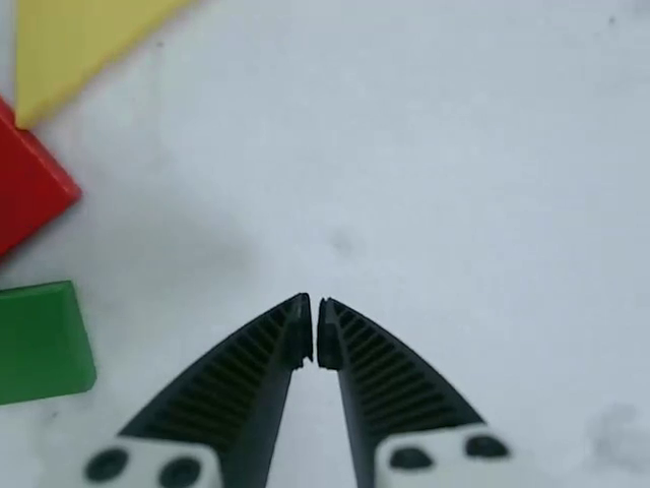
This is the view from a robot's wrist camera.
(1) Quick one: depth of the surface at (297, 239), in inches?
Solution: 5.9
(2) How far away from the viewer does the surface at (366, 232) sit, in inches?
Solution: 6.1
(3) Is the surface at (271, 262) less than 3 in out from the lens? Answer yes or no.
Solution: no
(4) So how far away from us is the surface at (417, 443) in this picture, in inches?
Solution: 3.0
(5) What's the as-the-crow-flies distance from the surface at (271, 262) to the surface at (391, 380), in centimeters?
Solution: 6.9
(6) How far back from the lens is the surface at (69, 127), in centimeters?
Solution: 13.3
